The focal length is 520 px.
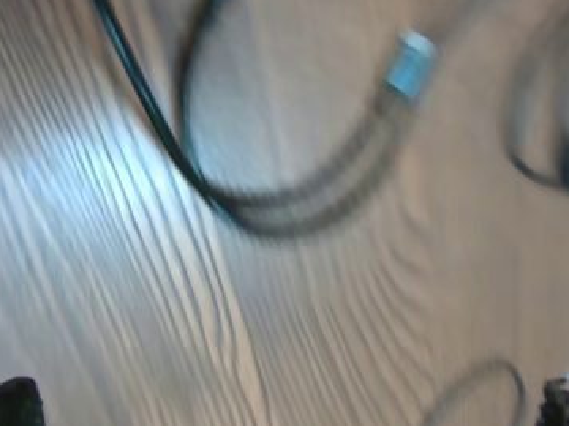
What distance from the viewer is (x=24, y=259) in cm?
20.9

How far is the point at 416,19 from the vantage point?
25.5cm

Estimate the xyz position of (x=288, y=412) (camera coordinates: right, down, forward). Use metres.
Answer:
(0.002, 0.122, 0.310)

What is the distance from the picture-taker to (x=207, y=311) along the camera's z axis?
0.258 meters

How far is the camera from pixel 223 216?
9.57 inches

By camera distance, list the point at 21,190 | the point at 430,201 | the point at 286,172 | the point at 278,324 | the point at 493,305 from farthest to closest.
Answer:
1. the point at 493,305
2. the point at 430,201
3. the point at 278,324
4. the point at 286,172
5. the point at 21,190

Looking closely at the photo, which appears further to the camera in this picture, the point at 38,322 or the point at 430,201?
the point at 430,201

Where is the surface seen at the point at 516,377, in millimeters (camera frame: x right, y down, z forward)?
(196, 140, 424)

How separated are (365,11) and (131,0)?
0.106 metres

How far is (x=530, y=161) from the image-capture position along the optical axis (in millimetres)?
333

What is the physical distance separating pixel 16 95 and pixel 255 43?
9.5cm

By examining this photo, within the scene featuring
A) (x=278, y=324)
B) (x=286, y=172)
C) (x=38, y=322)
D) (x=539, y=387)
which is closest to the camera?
(x=38, y=322)

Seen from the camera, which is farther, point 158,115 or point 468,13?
point 468,13

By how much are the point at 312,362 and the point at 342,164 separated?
122 mm

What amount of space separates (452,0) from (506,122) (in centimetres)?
8.7

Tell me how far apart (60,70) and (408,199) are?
0.624 feet

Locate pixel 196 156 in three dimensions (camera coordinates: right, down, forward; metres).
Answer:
(-0.038, -0.025, 0.227)

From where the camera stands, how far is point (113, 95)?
0.665ft

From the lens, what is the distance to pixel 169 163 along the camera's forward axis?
0.730ft

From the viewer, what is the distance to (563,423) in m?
0.084

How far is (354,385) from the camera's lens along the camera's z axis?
0.331 m

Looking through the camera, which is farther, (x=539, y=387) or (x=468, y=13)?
(x=539, y=387)

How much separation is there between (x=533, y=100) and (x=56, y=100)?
269mm
